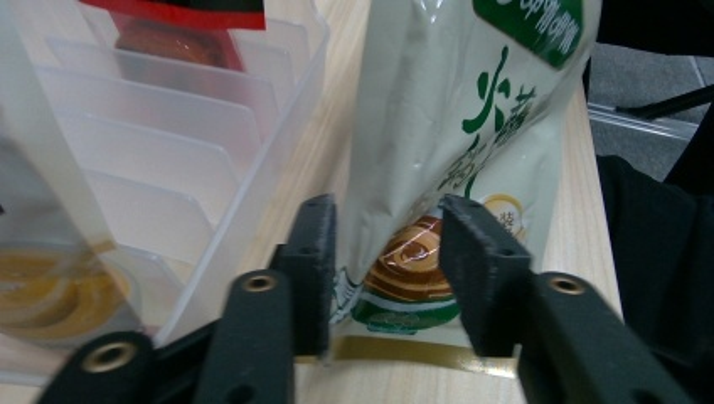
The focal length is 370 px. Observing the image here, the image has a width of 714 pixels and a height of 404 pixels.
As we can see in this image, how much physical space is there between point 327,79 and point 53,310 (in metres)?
0.227

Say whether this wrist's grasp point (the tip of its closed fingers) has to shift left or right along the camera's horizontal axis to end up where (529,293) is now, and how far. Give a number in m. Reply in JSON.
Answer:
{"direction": "right", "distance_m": 0.024}

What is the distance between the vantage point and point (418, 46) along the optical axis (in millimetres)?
116

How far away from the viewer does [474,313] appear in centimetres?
8.2

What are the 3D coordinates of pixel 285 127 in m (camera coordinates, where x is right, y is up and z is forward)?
(-0.037, 0.039, 0.189)

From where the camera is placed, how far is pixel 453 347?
0.167m

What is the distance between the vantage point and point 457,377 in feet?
0.525

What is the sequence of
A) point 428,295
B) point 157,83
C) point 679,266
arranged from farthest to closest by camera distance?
point 679,266
point 157,83
point 428,295

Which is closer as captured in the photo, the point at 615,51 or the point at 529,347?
the point at 529,347

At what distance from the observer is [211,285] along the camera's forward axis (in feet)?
0.491

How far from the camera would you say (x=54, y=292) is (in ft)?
0.346

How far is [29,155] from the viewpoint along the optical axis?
0.078 metres

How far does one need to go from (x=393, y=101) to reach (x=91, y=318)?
0.120 metres

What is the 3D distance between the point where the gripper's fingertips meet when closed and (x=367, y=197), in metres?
0.017

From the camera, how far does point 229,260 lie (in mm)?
167

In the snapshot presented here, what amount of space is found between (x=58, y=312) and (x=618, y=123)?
1521 mm

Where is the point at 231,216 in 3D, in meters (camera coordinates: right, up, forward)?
(-0.050, -0.006, 0.144)

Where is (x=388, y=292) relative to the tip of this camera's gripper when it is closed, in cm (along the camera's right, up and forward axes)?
(0.5, -3.5, 5.8)

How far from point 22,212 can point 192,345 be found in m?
0.059

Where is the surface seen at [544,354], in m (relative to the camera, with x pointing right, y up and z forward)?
(0.034, -0.027, 0.065)

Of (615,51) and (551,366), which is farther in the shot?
(615,51)

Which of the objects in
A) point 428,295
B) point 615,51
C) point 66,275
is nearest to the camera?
point 66,275

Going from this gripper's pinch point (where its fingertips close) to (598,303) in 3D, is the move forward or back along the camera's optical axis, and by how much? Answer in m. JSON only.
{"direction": "back", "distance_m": 0.050}

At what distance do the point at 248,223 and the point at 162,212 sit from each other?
0.043m

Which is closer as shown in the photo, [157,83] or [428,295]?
[428,295]

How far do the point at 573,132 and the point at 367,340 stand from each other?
0.680 feet

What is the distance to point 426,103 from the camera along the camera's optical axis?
0.399ft
